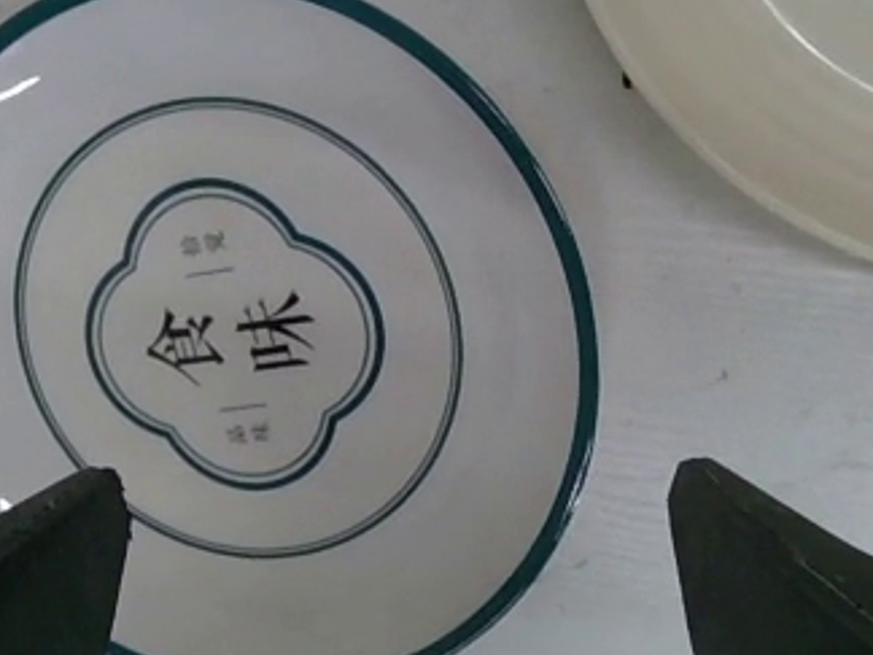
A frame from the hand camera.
[request] The white plate at x=227, y=246 left of gripper? Write 1 for yes and 0 for no.
[reply] 1
[request] Is it true that advancing the gripper 20cm would make its fingertips undershoot the white plate at x=227, y=246? Write 1 for yes and 0 for no.
[reply] 0
